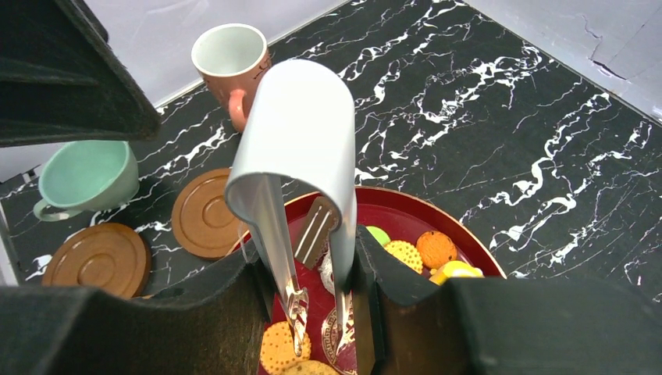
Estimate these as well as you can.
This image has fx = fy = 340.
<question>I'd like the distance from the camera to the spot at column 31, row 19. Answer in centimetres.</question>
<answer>approx. 9.9 cm</answer>
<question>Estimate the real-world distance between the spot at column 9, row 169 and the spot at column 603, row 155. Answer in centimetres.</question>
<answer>approx. 75.8 cm</answer>
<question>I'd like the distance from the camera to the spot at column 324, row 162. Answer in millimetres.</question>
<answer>approx. 81 mm</answer>
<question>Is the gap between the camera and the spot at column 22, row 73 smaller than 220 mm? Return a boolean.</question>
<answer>true</answer>
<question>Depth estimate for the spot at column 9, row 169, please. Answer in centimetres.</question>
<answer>approx. 44.4 cm</answer>
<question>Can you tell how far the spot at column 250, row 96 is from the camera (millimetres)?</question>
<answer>approx. 382 mm</answer>
